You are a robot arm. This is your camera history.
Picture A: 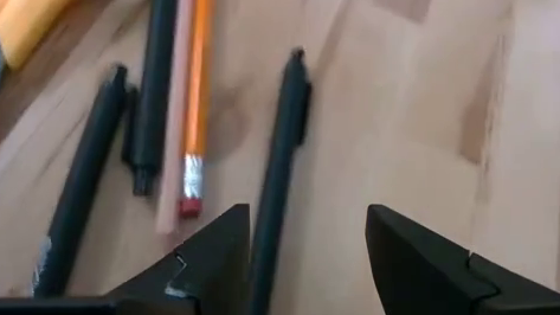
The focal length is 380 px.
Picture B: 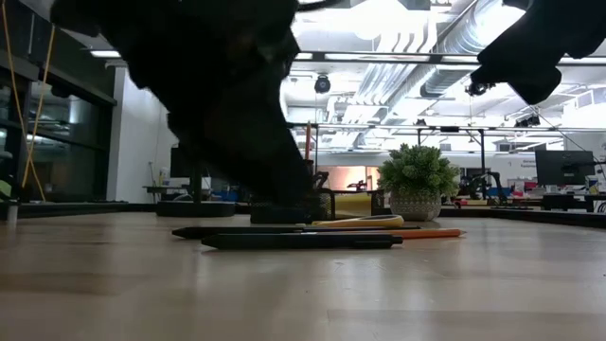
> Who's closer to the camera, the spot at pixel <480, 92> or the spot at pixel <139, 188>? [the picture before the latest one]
the spot at pixel <139, 188>
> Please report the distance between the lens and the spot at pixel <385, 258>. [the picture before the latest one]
91 millimeters
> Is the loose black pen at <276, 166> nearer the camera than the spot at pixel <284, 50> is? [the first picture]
yes
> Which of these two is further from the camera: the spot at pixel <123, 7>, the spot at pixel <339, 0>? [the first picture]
the spot at pixel <339, 0>
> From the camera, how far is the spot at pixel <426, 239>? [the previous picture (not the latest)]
81 millimeters
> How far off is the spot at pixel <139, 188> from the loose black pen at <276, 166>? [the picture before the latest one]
51 millimeters
